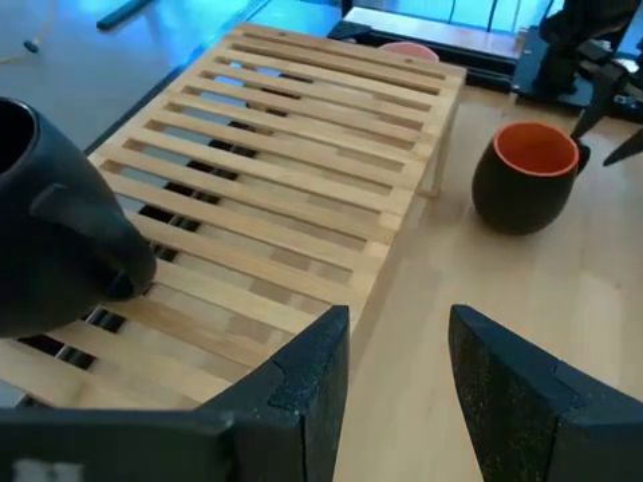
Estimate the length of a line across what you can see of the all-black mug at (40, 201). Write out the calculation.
Actual span ≈ 10.9 cm
Endpoints: (40, 114), (40, 332)
Span in the image = 332 - 114 = 218 px
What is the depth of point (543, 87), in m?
0.662
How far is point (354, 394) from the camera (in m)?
0.399
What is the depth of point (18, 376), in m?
0.240
